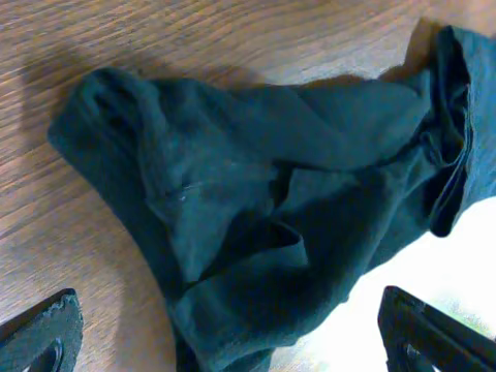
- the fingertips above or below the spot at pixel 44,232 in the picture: below
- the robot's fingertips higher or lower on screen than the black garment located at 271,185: lower
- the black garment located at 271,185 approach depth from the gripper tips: 3.4 in
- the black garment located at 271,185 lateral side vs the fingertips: right
